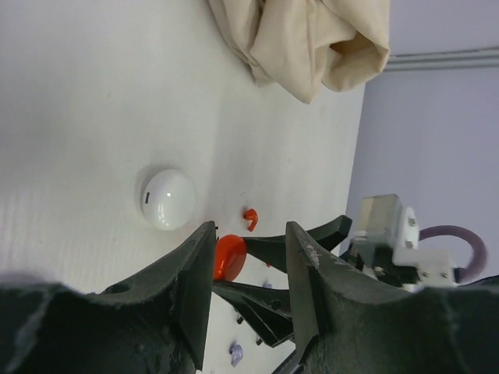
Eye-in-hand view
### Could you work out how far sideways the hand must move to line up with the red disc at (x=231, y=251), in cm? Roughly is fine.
It's 2 cm to the left.

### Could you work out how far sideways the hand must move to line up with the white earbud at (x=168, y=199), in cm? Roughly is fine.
It's 6 cm to the left.

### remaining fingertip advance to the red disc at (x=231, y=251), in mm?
It's 54 mm.

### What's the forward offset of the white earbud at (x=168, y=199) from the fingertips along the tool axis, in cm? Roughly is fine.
6 cm forward.

